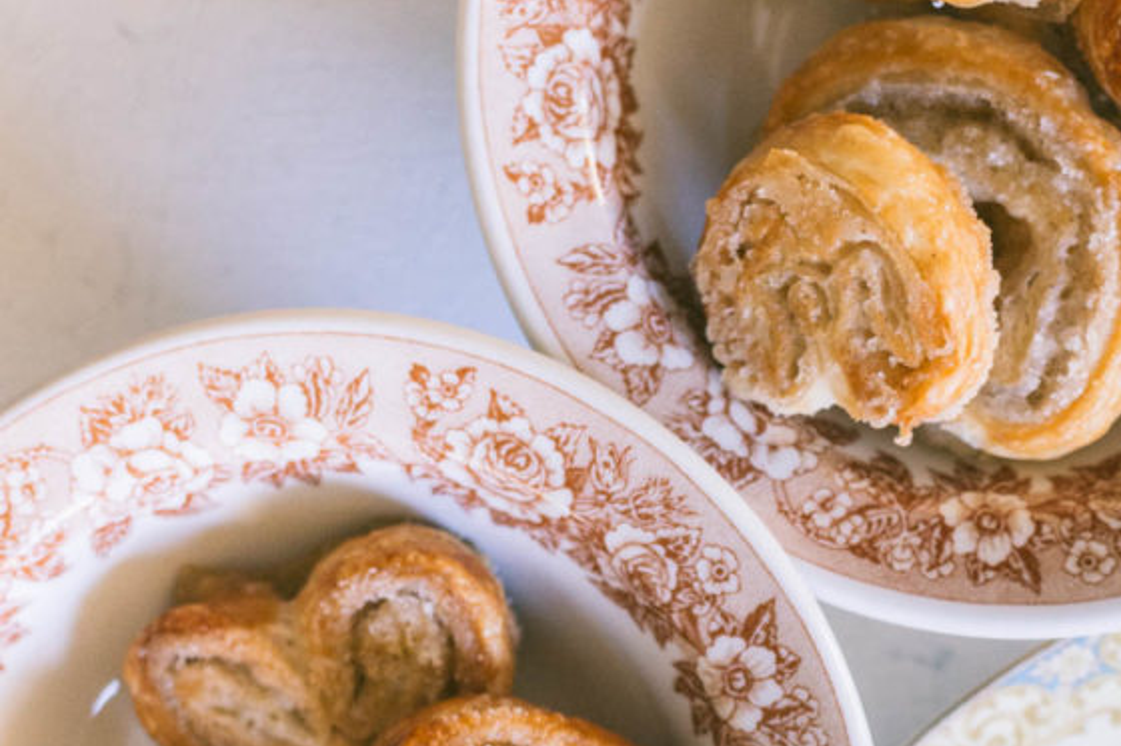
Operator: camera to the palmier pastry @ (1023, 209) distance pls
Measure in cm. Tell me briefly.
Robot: The camera sees the palmier pastry @ (1023, 209) at a depth of 33.2 centimeters.
